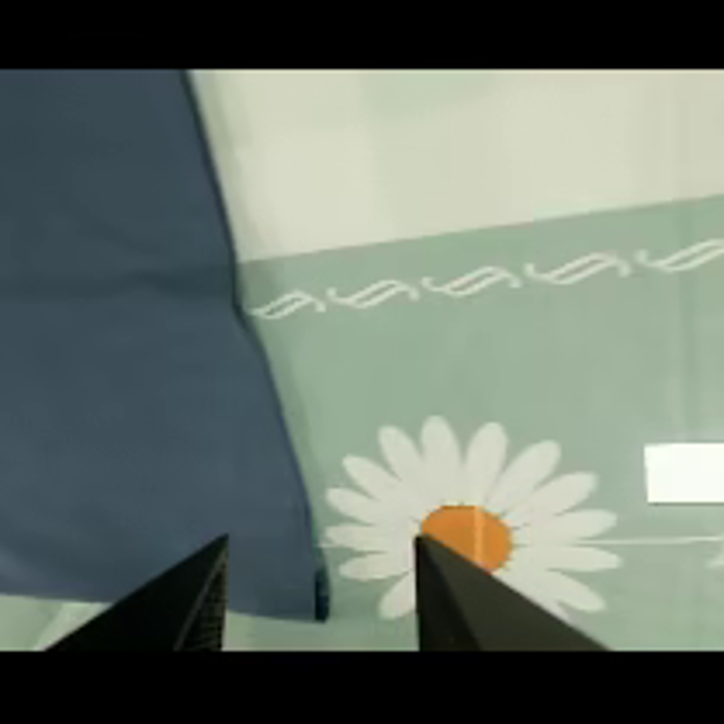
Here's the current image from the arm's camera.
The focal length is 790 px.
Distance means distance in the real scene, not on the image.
the spot at (407, 607) distance from the spot at (417, 472): 0.076 m
the spot at (15, 157) distance from the spot at (64, 320): 0.067 m
the spot at (400, 452) distance from the spot at (268, 358): 0.066 m
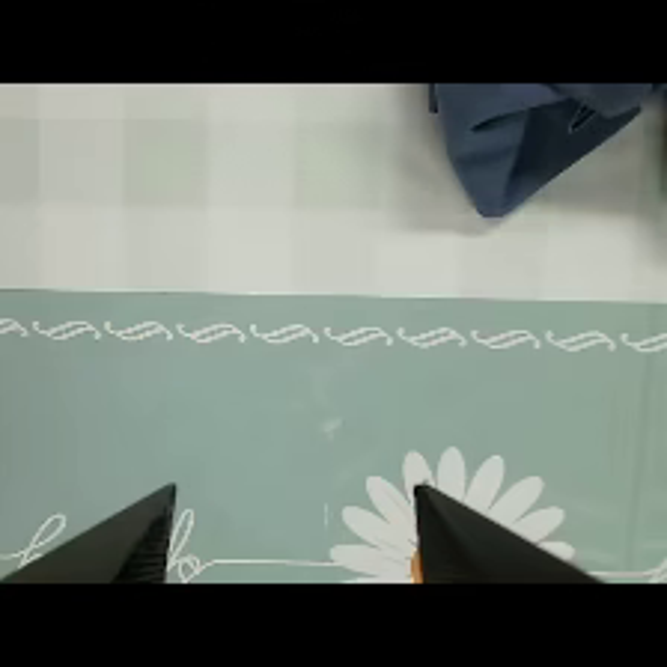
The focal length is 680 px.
the spot at (49, 314) distance from the spot at (507, 501): 0.245 m
the spot at (510, 409) distance from the spot at (233, 430): 0.137 m
the spot at (296, 239) distance from the spot at (84, 522): 0.177 m
